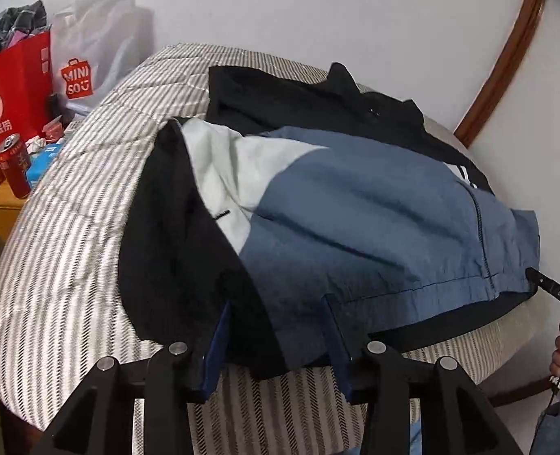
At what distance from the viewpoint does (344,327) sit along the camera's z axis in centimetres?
8.6

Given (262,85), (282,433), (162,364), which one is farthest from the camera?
(262,85)

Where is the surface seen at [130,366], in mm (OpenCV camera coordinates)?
(-51, 47, 64)

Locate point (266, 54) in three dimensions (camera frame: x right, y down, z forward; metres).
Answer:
(-0.032, -0.420, 0.500)

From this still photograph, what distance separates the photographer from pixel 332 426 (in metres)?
0.103

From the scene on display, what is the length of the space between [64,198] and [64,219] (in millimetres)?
22

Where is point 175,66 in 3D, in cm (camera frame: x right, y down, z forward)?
(-17.2, -26.9, 32.4)

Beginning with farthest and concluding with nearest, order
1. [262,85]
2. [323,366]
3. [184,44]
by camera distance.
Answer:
[184,44], [262,85], [323,366]

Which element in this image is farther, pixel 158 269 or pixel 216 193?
pixel 216 193

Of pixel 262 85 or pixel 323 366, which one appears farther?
pixel 262 85

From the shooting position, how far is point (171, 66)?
32.4 centimetres

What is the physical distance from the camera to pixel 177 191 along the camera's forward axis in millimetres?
139

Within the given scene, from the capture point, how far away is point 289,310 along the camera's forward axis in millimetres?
126

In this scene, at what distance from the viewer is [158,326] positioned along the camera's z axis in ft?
0.365

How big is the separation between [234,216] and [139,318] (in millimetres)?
80

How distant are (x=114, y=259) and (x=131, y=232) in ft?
0.067

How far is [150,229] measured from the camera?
130 mm

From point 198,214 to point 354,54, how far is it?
628 millimetres

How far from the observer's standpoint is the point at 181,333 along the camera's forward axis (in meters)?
0.112

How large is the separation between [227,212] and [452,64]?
2.682ft

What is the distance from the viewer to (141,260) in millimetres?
123

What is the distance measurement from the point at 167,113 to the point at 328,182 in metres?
0.195

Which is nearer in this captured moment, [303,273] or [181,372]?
[181,372]
